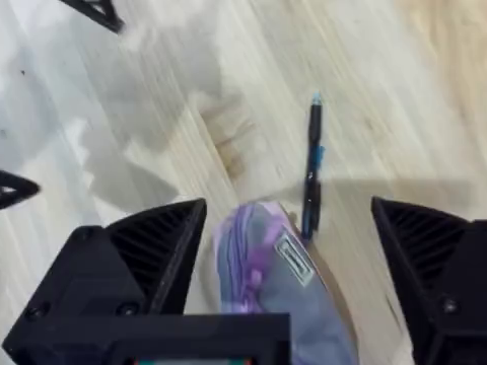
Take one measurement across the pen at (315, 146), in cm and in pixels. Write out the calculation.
Physical span ≈ 14.4 cm
Opposite edges: (308, 242), (319, 94)
Span in the image = √((319 - 308)² + (242 - 94)²) = 148 px
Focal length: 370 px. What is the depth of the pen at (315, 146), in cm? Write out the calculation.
Distance from the camera = focal length · physical span / span in the image = 370 · 14.4 / 148 = 36.0 cm
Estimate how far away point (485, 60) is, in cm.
35.1
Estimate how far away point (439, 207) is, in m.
0.348
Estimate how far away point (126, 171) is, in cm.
37.7
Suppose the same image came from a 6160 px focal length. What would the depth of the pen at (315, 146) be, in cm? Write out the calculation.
Distance from the camera = focal length · physical span / span in the image = 6160 · 14.4 / 148 = 599.4 cm
